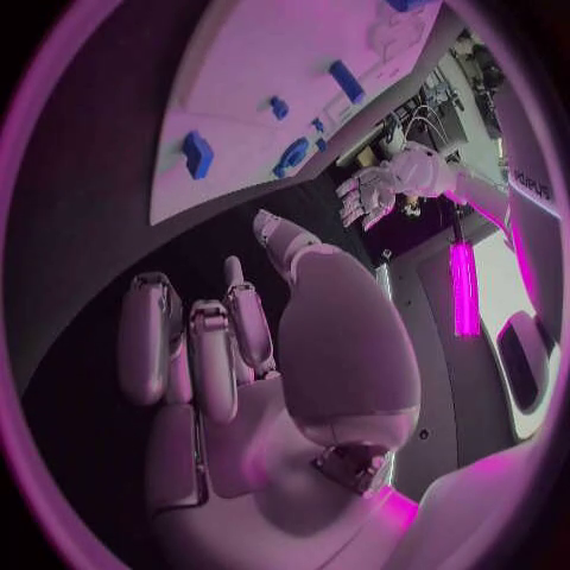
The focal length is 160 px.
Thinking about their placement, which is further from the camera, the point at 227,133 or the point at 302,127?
the point at 302,127

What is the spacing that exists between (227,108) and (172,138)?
0.140ft

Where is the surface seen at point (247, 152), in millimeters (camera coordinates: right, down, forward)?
(-41, -133, 174)

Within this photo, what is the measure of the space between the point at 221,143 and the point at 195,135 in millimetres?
43

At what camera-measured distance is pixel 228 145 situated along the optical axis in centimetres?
13.6

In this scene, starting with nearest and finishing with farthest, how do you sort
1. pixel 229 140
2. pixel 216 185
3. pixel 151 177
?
pixel 151 177
pixel 229 140
pixel 216 185

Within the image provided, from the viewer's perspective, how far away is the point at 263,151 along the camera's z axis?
19.9 centimetres

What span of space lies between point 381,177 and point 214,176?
37.8cm

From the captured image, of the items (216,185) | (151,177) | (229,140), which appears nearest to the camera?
(151,177)

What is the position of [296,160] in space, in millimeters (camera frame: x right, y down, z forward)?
(30, -184, 264)

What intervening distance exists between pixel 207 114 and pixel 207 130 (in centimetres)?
1.6

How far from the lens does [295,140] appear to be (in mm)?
233

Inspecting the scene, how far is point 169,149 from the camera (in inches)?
3.25

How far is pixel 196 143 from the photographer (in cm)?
8.8

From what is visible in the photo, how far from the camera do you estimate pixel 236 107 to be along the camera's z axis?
9.0 cm

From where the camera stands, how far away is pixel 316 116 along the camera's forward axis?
19.9cm

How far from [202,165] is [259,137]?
102 millimetres

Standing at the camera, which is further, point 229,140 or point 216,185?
point 216,185

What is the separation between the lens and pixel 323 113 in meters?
0.199

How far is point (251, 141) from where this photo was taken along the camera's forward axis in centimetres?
15.9

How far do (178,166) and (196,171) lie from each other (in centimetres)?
3.0

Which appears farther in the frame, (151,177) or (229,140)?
(229,140)

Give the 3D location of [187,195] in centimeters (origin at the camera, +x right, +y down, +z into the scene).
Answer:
(-10.5, -8.0, 15.2)
